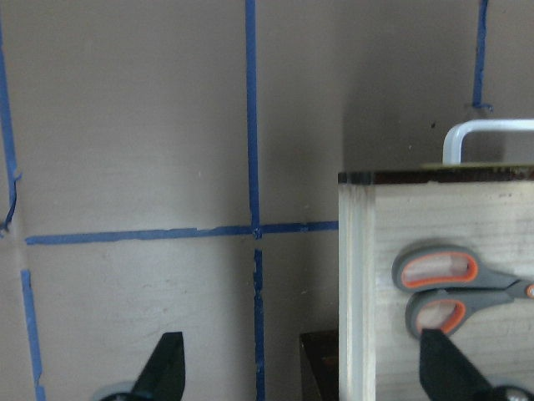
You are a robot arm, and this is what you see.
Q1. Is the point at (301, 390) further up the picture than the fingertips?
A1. No.

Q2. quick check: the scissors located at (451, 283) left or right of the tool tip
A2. Going by the photo, right.

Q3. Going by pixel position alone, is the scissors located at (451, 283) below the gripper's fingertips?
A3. No.

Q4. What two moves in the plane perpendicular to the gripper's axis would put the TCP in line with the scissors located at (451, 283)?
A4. It's 13.5 cm right and 2.6 cm down.

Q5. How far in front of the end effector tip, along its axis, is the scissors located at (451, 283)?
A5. That'd be 15.4 cm.

